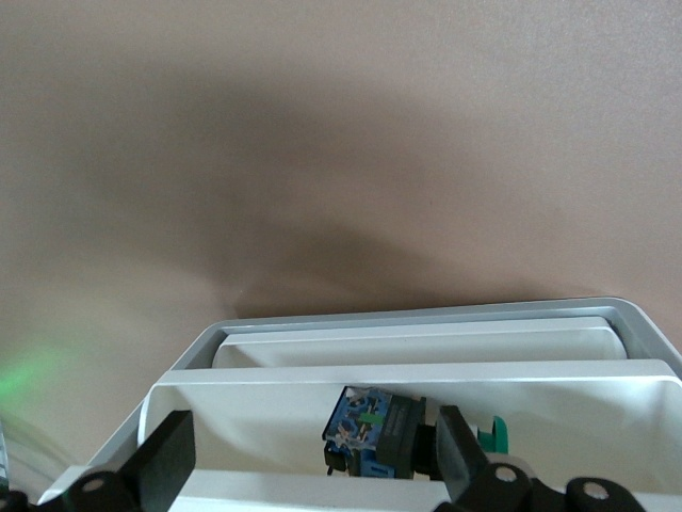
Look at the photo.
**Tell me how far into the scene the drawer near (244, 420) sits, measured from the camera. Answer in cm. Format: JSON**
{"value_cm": 22}

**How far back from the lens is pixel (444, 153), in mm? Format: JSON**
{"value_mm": 225}

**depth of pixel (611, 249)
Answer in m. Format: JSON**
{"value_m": 0.23}

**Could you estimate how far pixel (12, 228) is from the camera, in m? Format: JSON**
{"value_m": 0.32}

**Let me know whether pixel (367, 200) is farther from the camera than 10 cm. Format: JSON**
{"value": true}

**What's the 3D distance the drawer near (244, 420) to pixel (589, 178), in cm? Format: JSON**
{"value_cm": 22}

